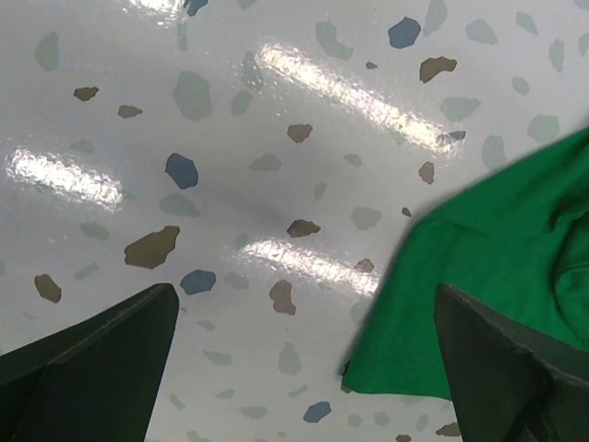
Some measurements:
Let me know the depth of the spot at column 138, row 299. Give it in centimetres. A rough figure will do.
13

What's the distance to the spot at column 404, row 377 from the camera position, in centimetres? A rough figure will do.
24

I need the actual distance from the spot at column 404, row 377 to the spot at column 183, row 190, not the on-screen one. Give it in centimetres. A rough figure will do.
15

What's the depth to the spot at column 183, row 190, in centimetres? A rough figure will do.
19

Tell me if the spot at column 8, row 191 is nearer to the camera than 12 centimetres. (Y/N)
N

